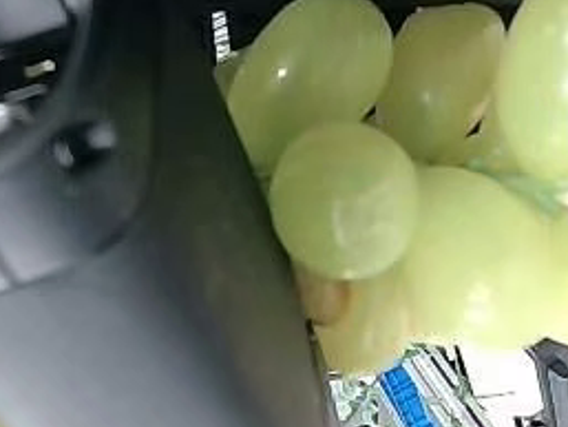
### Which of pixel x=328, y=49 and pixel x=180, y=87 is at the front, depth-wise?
pixel x=180, y=87

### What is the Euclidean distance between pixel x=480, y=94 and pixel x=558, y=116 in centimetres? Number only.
1.6

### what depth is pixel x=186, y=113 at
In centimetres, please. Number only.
6.1

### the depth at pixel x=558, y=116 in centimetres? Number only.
8.0

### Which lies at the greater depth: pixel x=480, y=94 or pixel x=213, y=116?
pixel x=480, y=94

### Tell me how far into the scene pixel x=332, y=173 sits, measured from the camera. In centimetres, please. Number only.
7.7

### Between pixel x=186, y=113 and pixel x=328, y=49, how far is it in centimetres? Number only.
3.0

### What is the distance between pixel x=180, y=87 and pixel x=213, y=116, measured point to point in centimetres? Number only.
0.7

